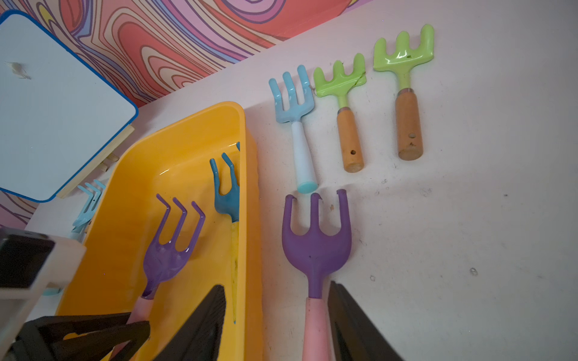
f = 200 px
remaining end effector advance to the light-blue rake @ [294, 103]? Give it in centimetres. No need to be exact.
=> 29cm
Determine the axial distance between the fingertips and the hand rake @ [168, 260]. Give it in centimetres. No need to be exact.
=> 12cm
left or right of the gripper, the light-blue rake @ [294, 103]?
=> right
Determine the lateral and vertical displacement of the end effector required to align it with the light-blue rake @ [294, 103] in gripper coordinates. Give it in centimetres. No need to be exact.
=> 2cm to the right, 4cm up
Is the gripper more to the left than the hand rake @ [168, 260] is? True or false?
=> false
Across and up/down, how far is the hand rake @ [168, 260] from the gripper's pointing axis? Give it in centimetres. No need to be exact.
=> 14cm to the left, 10cm down
